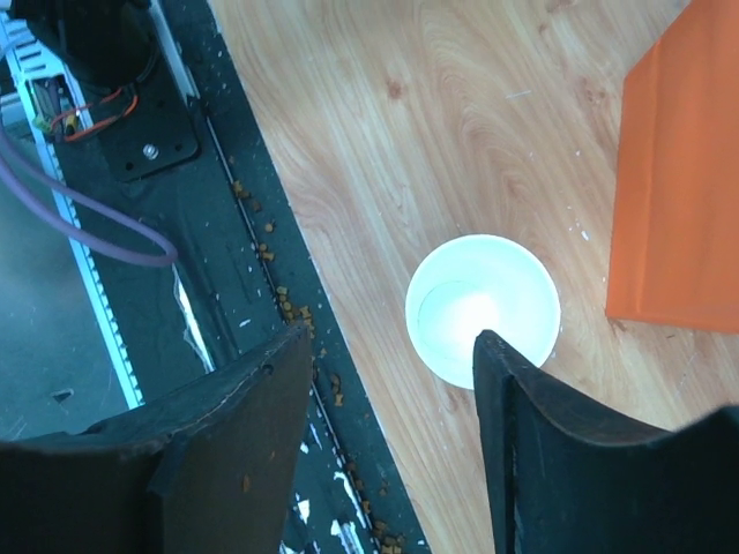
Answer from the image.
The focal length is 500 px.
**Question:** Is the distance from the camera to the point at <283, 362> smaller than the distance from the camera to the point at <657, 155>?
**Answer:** yes

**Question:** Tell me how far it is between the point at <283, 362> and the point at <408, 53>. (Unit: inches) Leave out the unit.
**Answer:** 14.4

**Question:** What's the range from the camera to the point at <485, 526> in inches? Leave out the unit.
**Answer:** 14.3

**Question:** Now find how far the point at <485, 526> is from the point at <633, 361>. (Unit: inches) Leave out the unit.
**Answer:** 6.8

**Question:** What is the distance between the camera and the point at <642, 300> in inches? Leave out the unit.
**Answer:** 12.8

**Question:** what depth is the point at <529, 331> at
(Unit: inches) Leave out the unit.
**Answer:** 12.4

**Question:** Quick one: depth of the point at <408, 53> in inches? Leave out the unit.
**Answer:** 16.4

